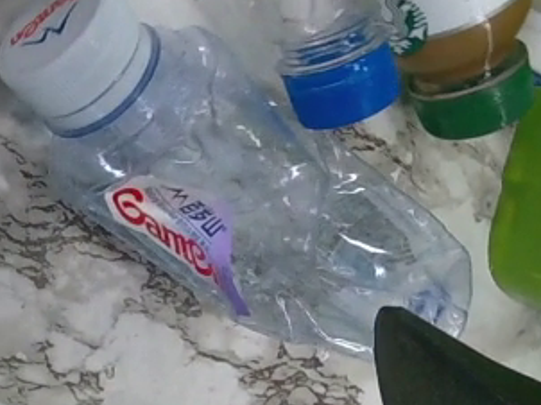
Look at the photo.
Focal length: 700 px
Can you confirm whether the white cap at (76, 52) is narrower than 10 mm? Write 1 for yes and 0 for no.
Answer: 0
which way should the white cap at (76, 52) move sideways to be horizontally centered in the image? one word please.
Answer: right
